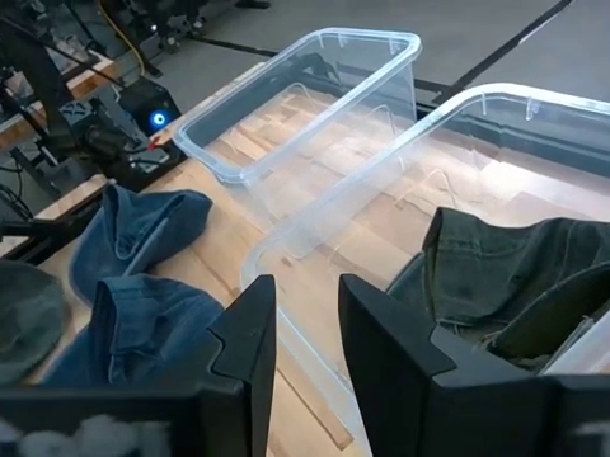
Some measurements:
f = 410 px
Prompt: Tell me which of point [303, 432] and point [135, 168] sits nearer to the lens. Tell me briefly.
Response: Between point [303, 432] and point [135, 168], the one that comes first in depth is point [303, 432].

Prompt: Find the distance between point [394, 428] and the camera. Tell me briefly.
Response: Looking through the camera, point [394, 428] is about 7.3 cm away.

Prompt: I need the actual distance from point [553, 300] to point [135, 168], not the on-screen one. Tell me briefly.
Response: Measured point to point, point [553, 300] and point [135, 168] are 68.1 cm apart.

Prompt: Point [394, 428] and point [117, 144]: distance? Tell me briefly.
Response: Between point [394, 428] and point [117, 144], the distance is 71.4 cm.

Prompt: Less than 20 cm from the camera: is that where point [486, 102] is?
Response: no

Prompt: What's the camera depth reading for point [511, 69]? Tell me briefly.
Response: From where the picture was taken, point [511, 69] is about 219.7 cm away.

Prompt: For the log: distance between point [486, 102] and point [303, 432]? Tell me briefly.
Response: The distance of point [486, 102] from point [303, 432] is about 30.3 cm.

